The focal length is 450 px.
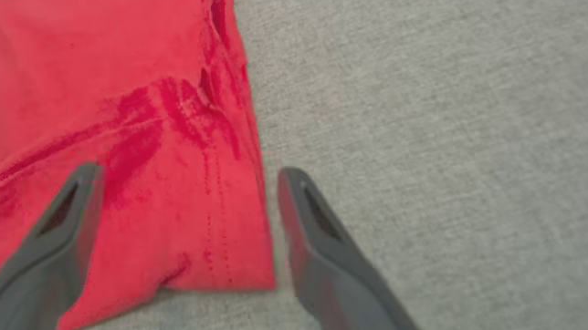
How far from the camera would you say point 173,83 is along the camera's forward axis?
0.18m

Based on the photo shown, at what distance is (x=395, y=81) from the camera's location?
172mm

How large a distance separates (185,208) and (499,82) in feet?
0.38

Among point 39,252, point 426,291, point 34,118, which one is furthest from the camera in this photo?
point 34,118

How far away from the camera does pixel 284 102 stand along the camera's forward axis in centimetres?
17.5

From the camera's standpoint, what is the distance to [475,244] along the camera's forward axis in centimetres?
14.1

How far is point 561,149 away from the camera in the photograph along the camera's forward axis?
0.497ft

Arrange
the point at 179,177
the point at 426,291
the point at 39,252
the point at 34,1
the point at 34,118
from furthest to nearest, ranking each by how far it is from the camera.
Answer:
the point at 34,1, the point at 34,118, the point at 179,177, the point at 426,291, the point at 39,252

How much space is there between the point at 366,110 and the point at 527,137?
0.160 ft

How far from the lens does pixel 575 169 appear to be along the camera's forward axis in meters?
0.15

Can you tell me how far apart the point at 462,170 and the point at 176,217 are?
3.67 inches

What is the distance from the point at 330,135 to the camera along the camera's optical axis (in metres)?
0.16

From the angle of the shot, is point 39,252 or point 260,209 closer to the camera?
point 39,252

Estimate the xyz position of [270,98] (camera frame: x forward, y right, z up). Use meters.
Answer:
(0.177, -0.010, 0.026)

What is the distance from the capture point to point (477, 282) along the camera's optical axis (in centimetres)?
13.6

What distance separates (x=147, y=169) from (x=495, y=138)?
11.9 centimetres

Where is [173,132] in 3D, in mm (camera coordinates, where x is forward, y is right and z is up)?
(170, -47, 13)

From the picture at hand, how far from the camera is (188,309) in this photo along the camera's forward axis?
0.460ft

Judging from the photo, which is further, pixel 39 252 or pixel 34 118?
pixel 34 118

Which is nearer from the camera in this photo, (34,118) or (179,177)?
(179,177)

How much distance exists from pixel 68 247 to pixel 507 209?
0.12 metres

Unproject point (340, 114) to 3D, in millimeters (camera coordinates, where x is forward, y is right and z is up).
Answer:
(168, 16, 19)

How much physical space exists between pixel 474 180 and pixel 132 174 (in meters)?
0.12
